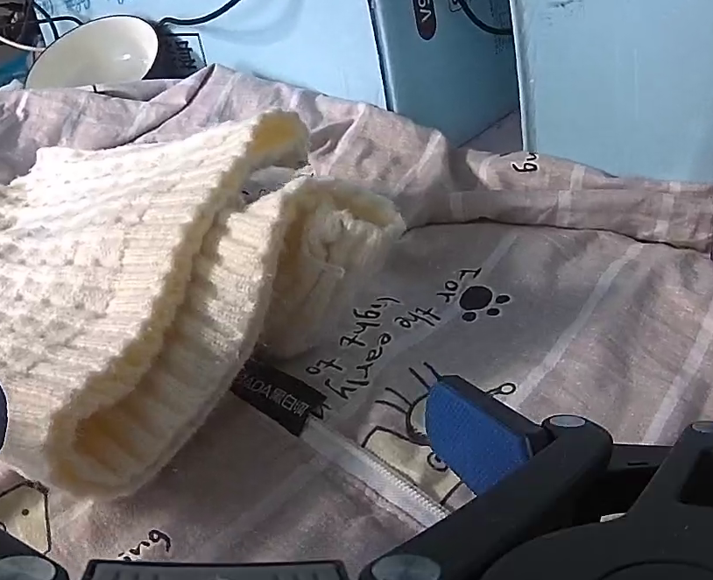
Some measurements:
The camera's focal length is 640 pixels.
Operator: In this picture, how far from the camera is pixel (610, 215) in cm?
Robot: 26.5
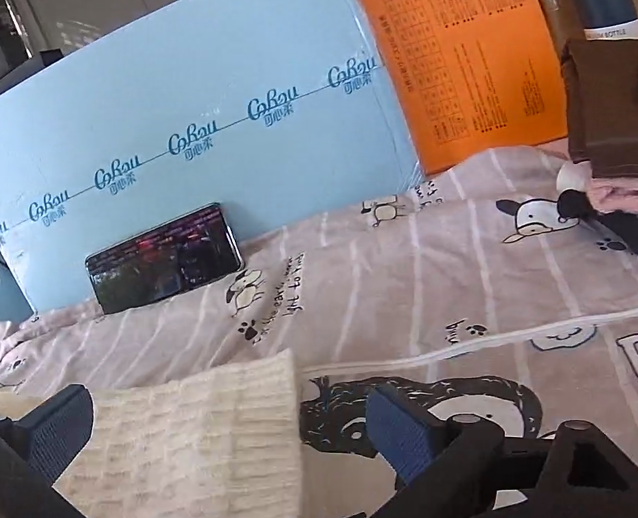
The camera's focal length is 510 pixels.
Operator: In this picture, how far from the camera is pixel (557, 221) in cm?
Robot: 34.4
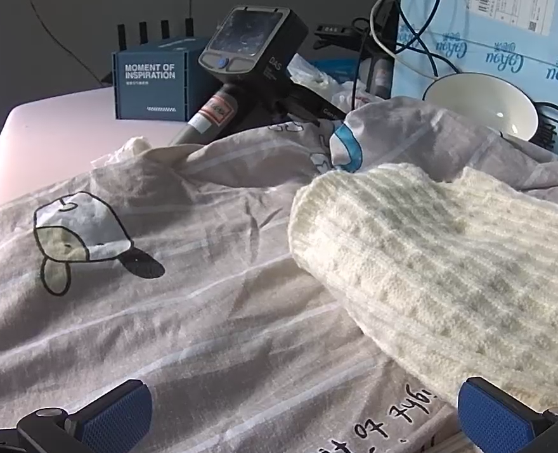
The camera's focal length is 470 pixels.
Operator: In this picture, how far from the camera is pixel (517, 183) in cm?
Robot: 33.4
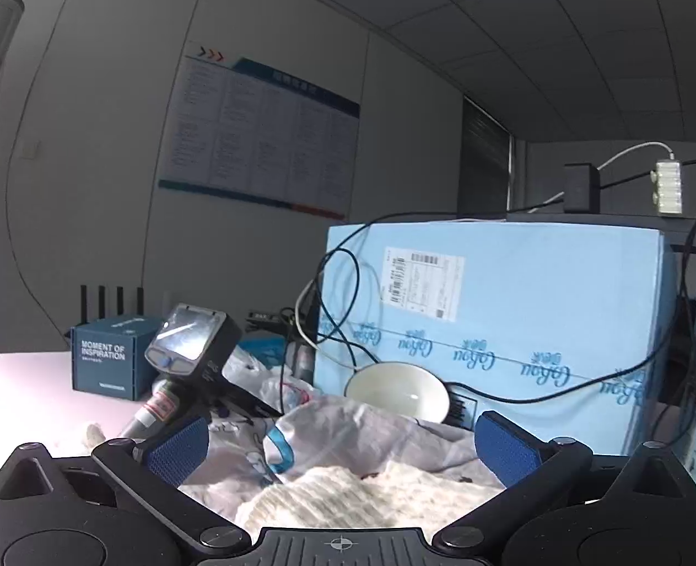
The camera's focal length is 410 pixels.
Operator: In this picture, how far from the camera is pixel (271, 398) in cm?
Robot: 54.2
